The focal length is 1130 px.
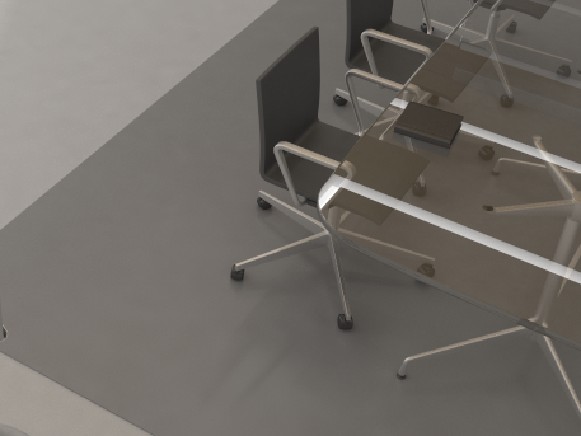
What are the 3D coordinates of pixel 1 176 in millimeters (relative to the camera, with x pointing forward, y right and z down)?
(4415, -1152, -167)

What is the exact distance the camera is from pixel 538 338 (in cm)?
384

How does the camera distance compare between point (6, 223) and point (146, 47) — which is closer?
point (6, 223)

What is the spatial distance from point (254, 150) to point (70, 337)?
1.30 metres

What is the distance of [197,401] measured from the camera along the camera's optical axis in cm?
364

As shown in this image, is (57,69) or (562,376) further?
(57,69)

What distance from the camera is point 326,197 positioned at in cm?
335

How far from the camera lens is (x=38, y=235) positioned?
4.16m

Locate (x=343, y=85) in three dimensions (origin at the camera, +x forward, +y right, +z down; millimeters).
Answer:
(5151, 238, -599)

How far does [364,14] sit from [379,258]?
1.59 meters

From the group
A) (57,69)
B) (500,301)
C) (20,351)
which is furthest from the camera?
(57,69)

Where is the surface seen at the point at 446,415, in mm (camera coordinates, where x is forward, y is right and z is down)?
(3717, 497, 632)

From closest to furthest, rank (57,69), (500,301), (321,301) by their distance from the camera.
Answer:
1. (500,301)
2. (321,301)
3. (57,69)

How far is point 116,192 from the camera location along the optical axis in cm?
440

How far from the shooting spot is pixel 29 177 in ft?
14.5

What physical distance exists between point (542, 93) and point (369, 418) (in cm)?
124

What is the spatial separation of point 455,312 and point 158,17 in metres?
2.27

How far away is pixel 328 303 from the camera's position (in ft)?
13.3

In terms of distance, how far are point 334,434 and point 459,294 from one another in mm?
754

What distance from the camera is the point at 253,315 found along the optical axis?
3.96m

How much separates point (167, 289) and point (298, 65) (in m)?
0.92

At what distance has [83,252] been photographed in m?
4.12

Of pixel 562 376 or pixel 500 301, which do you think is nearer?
pixel 500 301
